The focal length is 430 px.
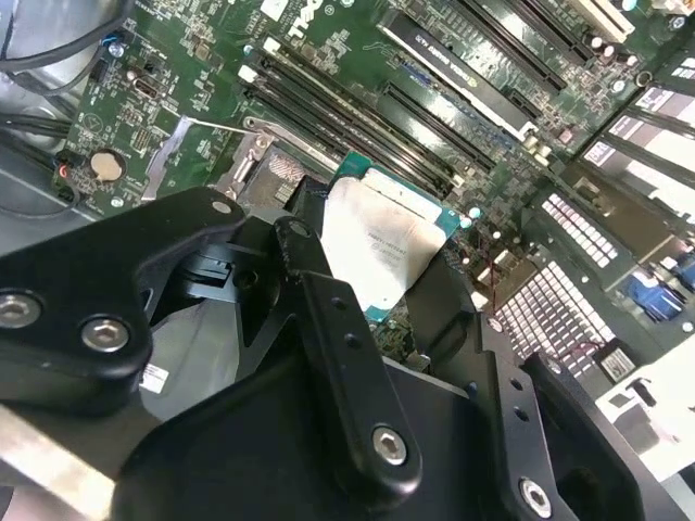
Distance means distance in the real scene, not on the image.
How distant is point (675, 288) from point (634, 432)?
0.113 metres

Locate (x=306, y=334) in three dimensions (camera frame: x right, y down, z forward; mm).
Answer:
(-8, 15, 83)

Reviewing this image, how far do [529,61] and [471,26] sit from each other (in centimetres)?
4.0

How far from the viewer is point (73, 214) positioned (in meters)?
0.297

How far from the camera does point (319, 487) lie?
62 mm

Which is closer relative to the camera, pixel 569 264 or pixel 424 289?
pixel 424 289

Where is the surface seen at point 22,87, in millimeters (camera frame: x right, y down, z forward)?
(-215, -113, 282)

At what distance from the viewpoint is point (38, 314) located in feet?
0.197

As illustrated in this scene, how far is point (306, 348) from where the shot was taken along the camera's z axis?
0.082 meters

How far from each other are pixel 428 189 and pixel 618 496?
0.233 meters

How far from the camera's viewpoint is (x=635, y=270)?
205 millimetres

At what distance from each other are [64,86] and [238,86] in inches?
4.66

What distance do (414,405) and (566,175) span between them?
0.782ft

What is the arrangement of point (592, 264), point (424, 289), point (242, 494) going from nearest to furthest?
point (242, 494), point (424, 289), point (592, 264)

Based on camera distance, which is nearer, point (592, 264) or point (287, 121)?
point (592, 264)

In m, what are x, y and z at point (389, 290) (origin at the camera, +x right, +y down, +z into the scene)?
(0.016, 0.012, 0.158)

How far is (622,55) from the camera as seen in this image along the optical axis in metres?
0.253

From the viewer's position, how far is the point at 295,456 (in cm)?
6.5

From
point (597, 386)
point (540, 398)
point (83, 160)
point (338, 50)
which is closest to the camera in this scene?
point (540, 398)

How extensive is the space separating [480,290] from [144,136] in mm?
256

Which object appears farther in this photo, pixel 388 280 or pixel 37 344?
pixel 388 280

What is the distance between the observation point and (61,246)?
7.3 cm

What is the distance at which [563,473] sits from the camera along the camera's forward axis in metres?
0.097
